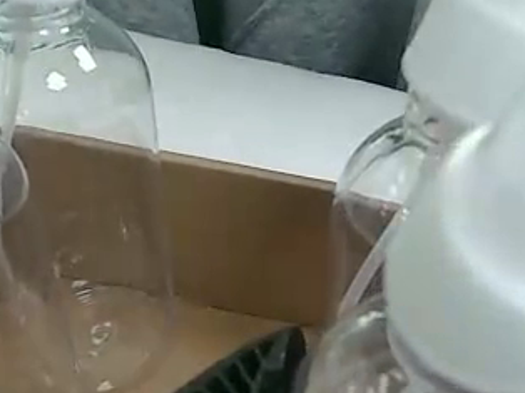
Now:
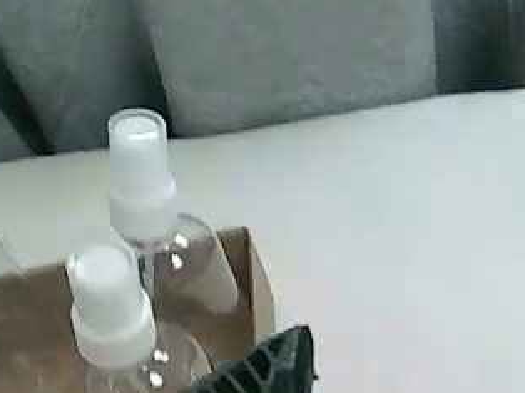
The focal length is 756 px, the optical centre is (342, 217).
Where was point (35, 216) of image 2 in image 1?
[182, 129]
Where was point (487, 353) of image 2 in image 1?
out of view
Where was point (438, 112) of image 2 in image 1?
out of view
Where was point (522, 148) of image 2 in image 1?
out of view
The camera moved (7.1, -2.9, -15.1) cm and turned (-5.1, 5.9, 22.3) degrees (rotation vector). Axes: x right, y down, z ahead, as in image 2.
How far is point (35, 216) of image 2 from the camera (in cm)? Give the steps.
Match in image 1: (182, 129)
Lens distortion: small
With the camera's turn undone = (182, 129) rotated by (5.1, -5.9, -22.3) degrees = (62, 144)
Parallax in y = 144 - 216 = -72 px
Pixels from centre = 144 - 217 = -73 px
Depth = (focal length · move down - pixels from centre · move ahead) / parallax = (756 · (-2.9) - (-73) · (-15.1)) / (-72) = (-2192.4 - 1102.3) / (-72) = -3294.7 / (-72) = 45.8 cm
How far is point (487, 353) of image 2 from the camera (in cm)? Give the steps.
Match in image 1: out of view, so can't triangulate
Depth ≈ 33.5 cm
